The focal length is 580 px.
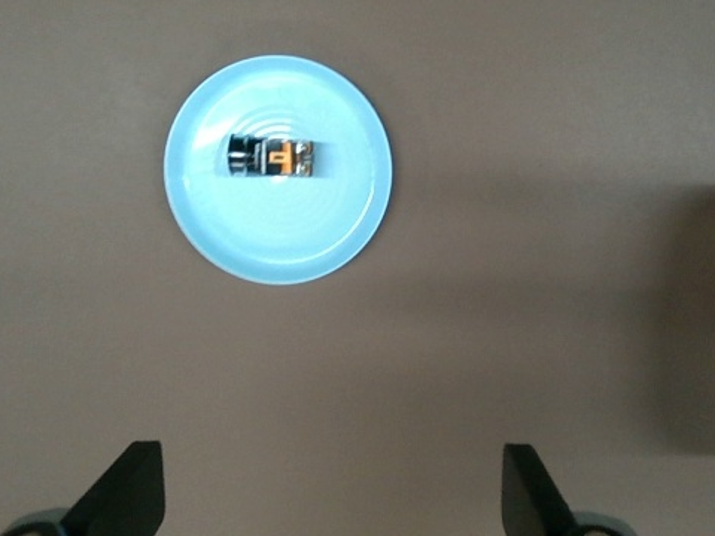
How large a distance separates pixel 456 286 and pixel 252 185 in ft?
0.648

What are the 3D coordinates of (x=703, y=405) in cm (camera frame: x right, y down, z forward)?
(32.6, 13.0, 53.5)

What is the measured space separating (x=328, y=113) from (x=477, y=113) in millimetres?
125

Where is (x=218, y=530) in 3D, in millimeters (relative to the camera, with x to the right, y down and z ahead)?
(-133, 251, 557)

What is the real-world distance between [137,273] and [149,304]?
0.029m

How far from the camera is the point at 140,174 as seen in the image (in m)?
0.491

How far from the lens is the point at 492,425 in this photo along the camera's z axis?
53.8 centimetres

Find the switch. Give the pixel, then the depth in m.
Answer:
(274, 160), 0.453 m

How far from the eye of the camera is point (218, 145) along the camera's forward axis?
18.83 inches

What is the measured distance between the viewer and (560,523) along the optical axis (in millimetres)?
114

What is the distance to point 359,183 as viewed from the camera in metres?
0.485

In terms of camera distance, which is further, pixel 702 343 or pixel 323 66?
pixel 702 343

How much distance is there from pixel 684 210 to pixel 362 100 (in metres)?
0.299

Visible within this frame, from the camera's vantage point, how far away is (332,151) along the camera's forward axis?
481 mm

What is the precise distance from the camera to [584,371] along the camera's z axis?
0.528m

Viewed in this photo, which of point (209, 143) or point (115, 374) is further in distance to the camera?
point (115, 374)

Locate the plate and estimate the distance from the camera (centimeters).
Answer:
(279, 233), 49.6 centimeters

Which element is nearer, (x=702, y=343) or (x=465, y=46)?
(x=465, y=46)

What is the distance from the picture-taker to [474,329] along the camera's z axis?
0.520 m
